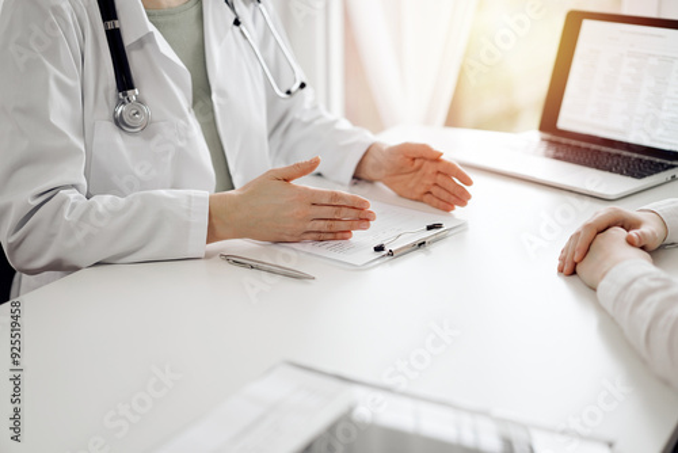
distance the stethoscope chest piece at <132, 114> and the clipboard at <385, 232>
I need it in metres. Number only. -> 0.33
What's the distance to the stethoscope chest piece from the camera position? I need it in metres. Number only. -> 1.25
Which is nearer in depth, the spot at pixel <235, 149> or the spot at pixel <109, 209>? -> spot at pixel <109, 209>
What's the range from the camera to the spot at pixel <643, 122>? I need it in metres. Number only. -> 1.46
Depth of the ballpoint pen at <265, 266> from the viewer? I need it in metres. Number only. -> 1.13
